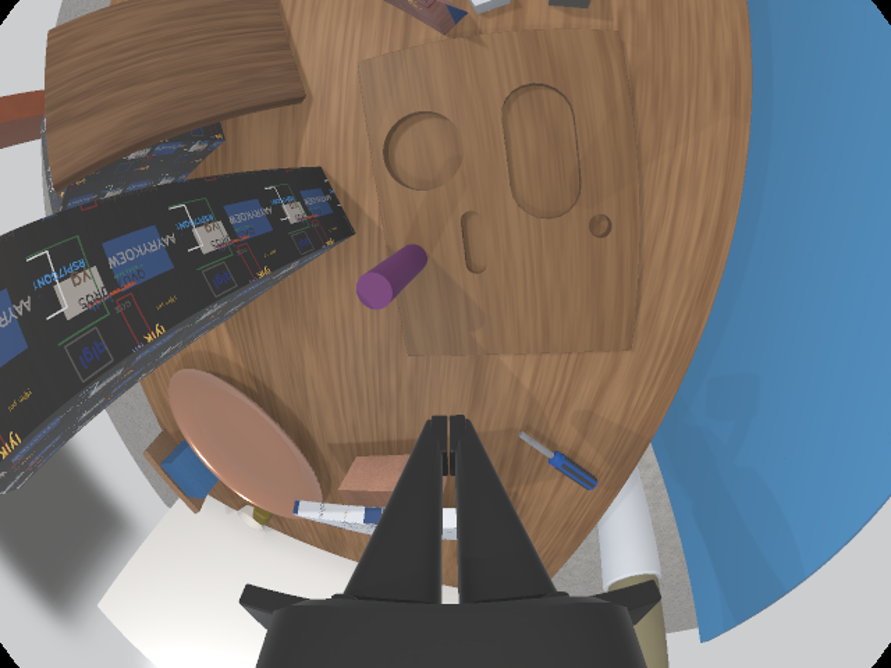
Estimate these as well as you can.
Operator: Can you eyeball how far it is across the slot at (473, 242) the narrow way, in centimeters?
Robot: 1.3 centimeters
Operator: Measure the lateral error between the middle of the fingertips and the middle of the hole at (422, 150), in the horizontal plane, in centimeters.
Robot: 10.9 centimeters
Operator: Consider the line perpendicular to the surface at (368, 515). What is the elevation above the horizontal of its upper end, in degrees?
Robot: 27°
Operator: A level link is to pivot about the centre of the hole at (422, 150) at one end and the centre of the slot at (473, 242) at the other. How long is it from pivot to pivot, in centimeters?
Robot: 6.4 centimeters
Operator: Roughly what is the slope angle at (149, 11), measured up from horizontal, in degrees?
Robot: 59°
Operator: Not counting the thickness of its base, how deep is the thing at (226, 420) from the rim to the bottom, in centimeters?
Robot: 1.7 centimeters
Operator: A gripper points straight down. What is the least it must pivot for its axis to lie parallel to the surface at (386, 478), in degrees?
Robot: 0°
